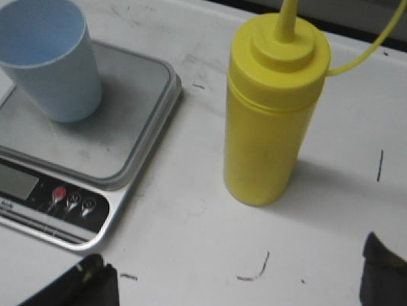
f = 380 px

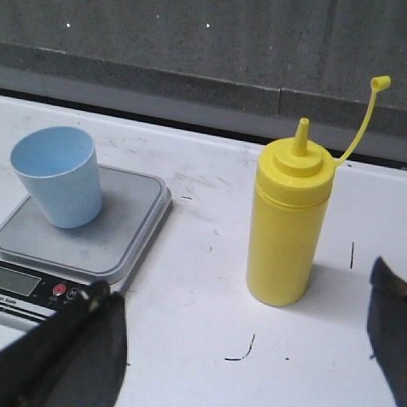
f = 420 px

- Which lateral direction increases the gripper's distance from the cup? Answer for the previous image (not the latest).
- right
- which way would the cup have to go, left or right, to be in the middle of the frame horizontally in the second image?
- right
